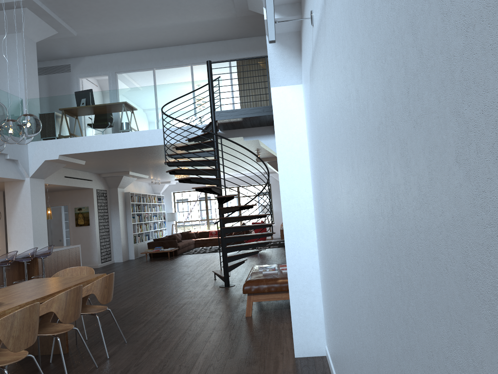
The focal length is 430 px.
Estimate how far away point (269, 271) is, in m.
6.382
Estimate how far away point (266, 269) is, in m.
6.646
